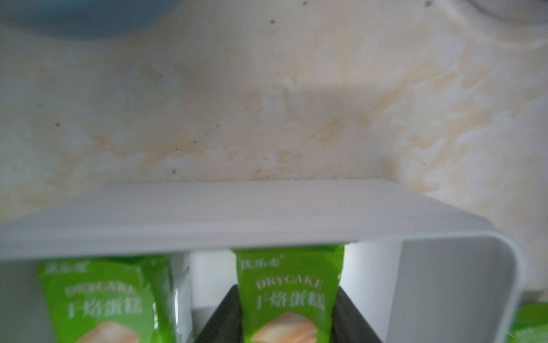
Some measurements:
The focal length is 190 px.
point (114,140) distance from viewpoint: 8.8 cm.
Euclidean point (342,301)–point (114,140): 11.9 cm.
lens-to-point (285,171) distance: 9.9 cm.
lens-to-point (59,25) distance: 7.6 cm.
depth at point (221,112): 8.9 cm.
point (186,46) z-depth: 8.2 cm.
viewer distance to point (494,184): 11.4 cm.
